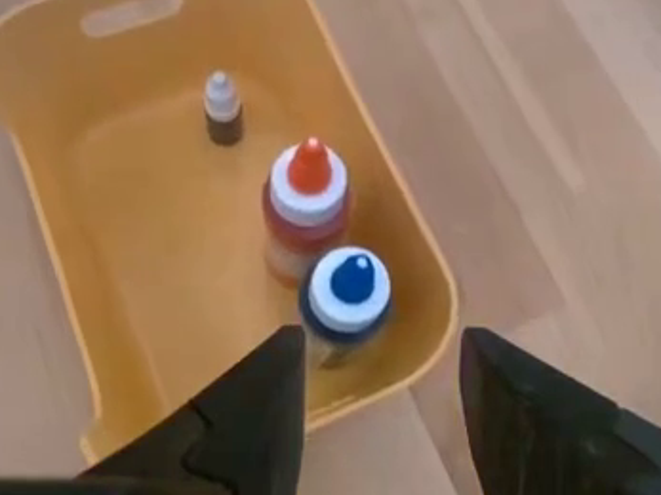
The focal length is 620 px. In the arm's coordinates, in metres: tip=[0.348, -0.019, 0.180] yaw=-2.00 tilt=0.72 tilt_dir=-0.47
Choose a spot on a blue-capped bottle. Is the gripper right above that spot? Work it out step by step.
Blue-capped bottle: at (345, 290)
Going straight down, the gripper lands at: (340, 450)
Offset right in the picture ≈ -0.003 m
Offset up in the picture ≈ 0.045 m
Picture right, in the arm's axes = (cos(yaw), sin(yaw)) = (cos(-2.00), sin(-2.00)) = (-0.416, -0.909)
Picture up, in the arm's axes = (-sin(yaw), cos(yaw)) = (0.909, -0.416)
Move = offset right × picture right + offset up × picture up = -0.003 × (-0.416, -0.909) + 0.045 × (0.909, -0.416) = (0.042, -0.016) m
Goal = tip + move = (0.348, -0.019) + (0.042, -0.016) = (0.390, -0.035) m
Length of the move = √(0.042² + (-0.016)²) = 0.045 m
Lined up (within 0.02 m)? 0.045 ≥ 0.02, so no
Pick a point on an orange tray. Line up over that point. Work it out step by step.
Orange tray: at (92, 63)
Going straight down, the gripper lands at: (340, 450)
Offset right in the picture ≈ -0.119 m
Offset up in the picture ≈ 0.171 m
Picture right, in the arm's axes = (cos(yaw), sin(yaw)) = (cos(-2.00), sin(-2.00)) = (-0.416, -0.909)
Picture up, in the arm's axes = (-sin(yaw), cos(yaw)) = (0.909, -0.416)
Move = offset right × picture right + offset up × picture up = -0.119 × (-0.416, -0.909) + 0.171 × (0.909, -0.416) = (0.205, 0.037) m
Goal = tip + move = (0.348, -0.019) + (0.205, 0.037) = (0.553, 0.018) m
Length of the move = √(0.205² + 0.037²) = 0.208 m
Lined up before moving (within 0.02 m)? 0.208 ≥ 0.02, so no
